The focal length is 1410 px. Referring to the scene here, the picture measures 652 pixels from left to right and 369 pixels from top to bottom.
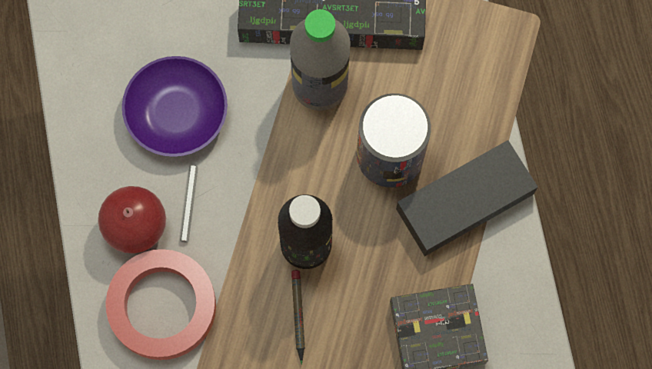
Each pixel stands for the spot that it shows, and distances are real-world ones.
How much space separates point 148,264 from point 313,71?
0.271 meters

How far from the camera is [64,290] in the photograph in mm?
2462

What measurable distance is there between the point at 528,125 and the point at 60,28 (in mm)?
1166

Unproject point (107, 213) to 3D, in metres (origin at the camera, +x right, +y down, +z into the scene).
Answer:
(-0.228, 0.030, 1.471)

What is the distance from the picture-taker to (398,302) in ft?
4.855

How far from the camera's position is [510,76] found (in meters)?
1.574

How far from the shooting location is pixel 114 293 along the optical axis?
148.5 cm

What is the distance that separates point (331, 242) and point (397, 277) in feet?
0.273

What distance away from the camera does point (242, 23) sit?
154.5 centimetres

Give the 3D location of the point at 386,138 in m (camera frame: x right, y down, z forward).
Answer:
(0.062, -0.047, 1.440)

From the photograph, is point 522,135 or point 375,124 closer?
point 375,124

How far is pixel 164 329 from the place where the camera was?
4.923 feet

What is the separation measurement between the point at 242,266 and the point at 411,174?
20.7cm

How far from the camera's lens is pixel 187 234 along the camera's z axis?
1520 mm

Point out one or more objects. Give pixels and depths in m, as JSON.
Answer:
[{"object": "bottle", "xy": [320, 61], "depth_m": 1.427}]

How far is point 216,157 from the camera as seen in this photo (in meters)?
1.550

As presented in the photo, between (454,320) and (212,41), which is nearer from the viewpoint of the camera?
(454,320)

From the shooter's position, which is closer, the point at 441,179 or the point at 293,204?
the point at 293,204
